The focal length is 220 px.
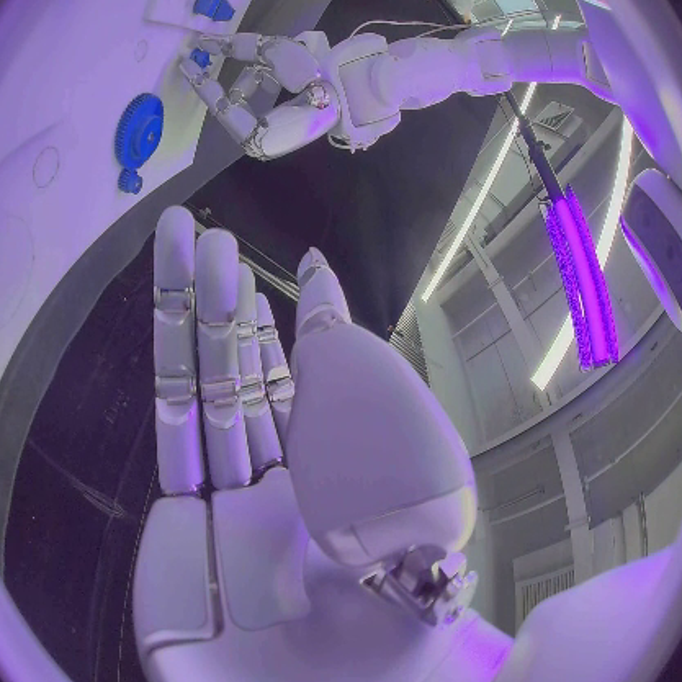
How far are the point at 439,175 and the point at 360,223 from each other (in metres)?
0.430

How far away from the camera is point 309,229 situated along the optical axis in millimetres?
890

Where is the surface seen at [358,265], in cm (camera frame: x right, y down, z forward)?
(8.7, -28.4, 101.2)

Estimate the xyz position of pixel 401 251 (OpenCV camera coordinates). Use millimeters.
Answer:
(299, -350, 1021)

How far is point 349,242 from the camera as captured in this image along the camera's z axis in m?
0.951

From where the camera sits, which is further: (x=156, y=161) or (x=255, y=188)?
(x=255, y=188)

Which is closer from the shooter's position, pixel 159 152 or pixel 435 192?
pixel 159 152

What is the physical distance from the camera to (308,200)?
835 millimetres

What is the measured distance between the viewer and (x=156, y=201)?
0.207m

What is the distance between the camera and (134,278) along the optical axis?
0.519 meters

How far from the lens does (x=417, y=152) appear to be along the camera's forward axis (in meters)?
0.796

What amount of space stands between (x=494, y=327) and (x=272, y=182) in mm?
2858

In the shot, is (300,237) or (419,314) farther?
(419,314)

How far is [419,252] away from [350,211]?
1.318 feet

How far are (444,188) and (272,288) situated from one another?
0.885 m

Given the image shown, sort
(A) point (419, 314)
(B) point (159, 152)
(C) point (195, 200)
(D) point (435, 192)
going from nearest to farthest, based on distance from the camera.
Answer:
(B) point (159, 152)
(C) point (195, 200)
(D) point (435, 192)
(A) point (419, 314)

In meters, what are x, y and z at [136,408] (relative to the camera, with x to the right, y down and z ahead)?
(-0.594, 0.164, 0.460)

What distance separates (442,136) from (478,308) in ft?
8.230

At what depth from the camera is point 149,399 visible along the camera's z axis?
0.503 meters

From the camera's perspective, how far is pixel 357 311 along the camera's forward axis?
1.120 metres

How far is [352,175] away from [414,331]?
139.6 cm

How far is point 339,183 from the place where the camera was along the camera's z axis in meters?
0.821

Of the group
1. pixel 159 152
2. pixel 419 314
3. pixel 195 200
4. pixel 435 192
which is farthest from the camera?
pixel 419 314
